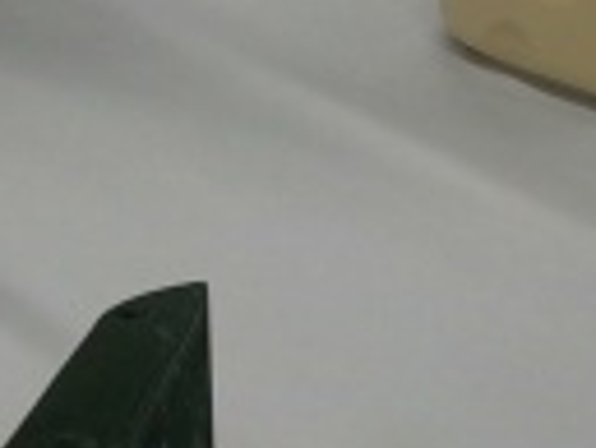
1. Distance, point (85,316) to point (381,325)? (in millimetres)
68 mm.
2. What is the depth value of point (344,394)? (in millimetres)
217 mm.
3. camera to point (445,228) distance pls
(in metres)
0.262 m.
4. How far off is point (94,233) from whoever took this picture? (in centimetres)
25.7 cm.
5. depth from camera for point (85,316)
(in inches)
9.2 in.
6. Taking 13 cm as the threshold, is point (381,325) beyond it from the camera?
Yes.
